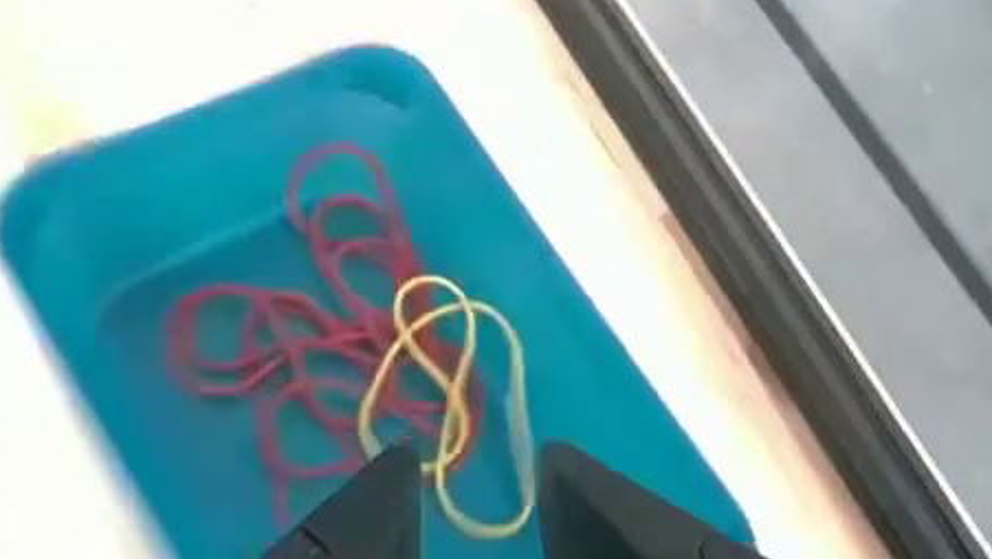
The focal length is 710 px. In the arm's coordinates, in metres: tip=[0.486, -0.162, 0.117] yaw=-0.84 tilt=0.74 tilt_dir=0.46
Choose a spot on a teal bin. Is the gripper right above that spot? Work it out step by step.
Teal bin: at (139, 218)
Where the gripper would land: (349, 537)
Gap right in the picture ≈ -0.071 m
Gap up in the picture ≈ 0.086 m
Picture right, in the arm's axes = (cos(yaw), sin(yaw)) = (cos(-0.84), sin(-0.84)) = (0.667, -0.745)
Picture up, in the arm's axes = (-sin(yaw), cos(yaw)) = (0.745, 0.667)
Move = gap right × picture right + gap up × picture up = -0.071 × (0.667, -0.745) + 0.086 × (0.745, 0.667) = (0.017, 0.110) m
Target = tip + move = (0.486, -0.162) + (0.017, 0.110) = (0.503, -0.052) m
Length of the move = √(0.017² + 0.110²) = 0.111 m
Lined up (within 0.02 m)? 0.111 ≥ 0.02, so no
